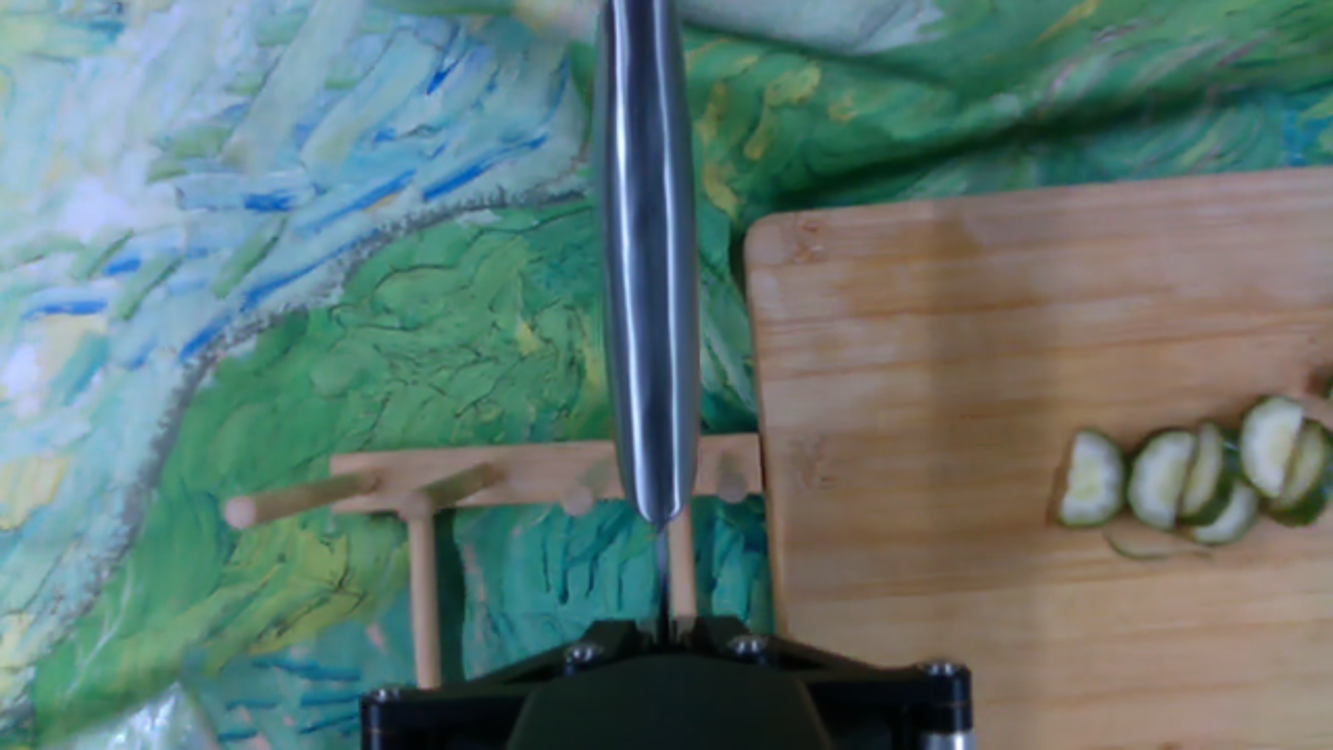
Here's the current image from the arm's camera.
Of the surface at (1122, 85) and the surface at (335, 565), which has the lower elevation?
surface at (335, 565)
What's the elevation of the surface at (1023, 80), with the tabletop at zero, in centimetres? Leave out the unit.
2.1
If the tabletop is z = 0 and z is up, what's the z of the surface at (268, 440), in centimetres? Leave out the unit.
0.0
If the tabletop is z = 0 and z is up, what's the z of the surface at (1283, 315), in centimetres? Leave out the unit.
1.5
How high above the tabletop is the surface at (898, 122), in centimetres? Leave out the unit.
1.6
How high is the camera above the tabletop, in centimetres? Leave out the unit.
35.3
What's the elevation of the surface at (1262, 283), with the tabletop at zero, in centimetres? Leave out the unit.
1.5
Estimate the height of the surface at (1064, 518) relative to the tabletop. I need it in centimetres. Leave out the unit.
1.6
